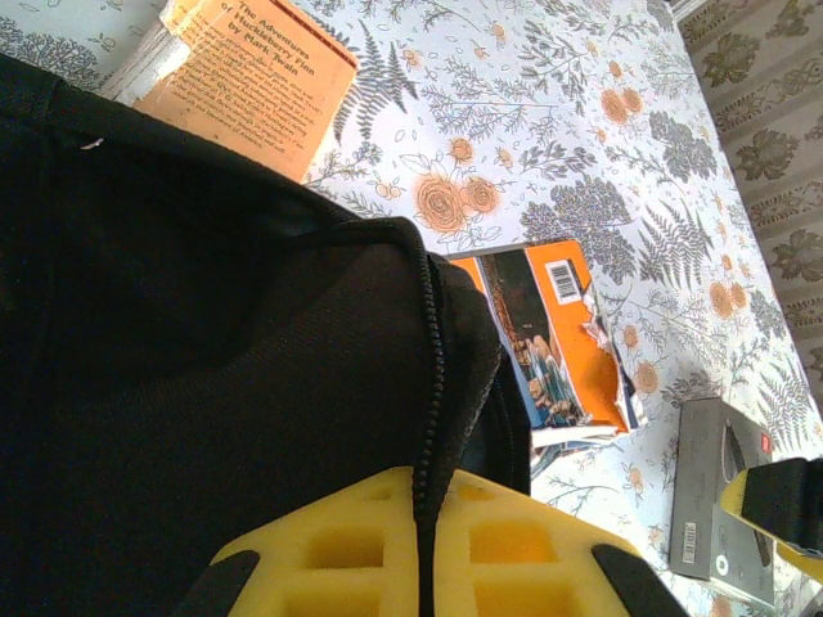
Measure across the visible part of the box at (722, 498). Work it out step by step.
Real span ≈ 14.8 cm
Endpoints: (722, 401), (722, 591)
Span in the image = 591 - 401 = 190 px
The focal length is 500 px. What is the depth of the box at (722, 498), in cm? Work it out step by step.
Depth = focal length * real span / span in the image = 500 * 14.8 / 190 = 38.9 cm
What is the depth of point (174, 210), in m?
0.217
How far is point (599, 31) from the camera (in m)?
0.548
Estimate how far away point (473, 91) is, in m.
0.414
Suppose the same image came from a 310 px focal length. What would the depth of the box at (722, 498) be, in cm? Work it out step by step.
Depth = focal length * real span / span in the image = 310 * 14.8 / 190 = 24.1 cm
